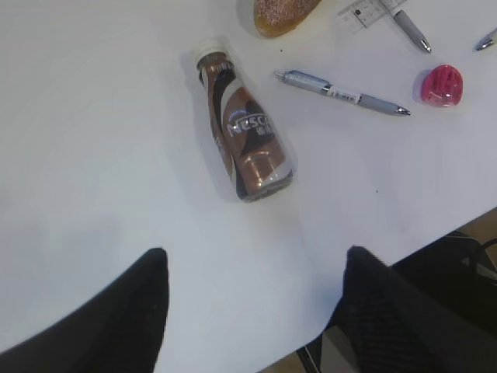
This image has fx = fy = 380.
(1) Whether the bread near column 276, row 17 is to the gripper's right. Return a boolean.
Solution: true
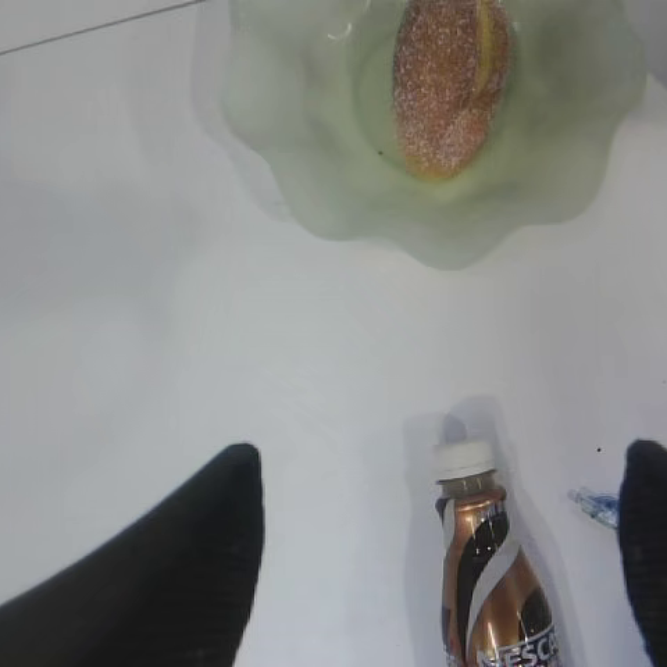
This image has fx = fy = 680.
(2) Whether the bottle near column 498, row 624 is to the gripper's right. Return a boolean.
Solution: true
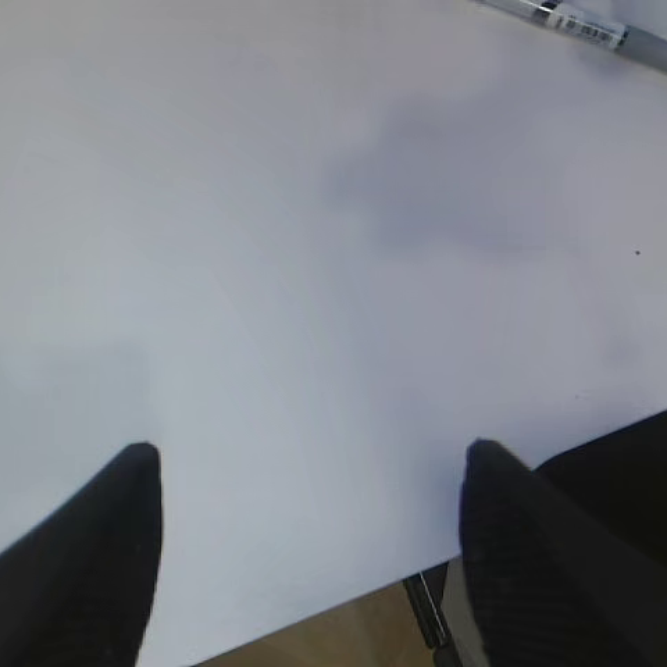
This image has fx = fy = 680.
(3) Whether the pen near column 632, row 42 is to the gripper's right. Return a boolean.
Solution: true
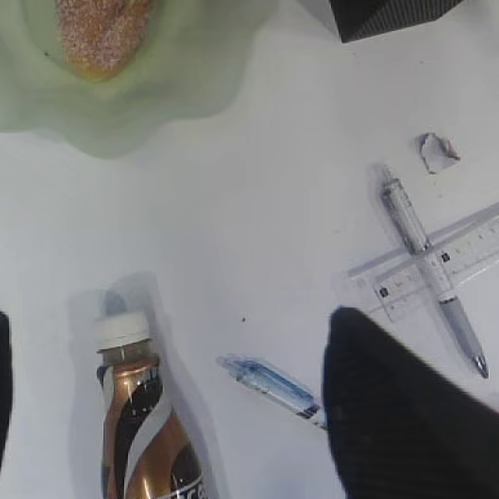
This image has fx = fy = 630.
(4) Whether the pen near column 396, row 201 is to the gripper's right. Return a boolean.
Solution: true
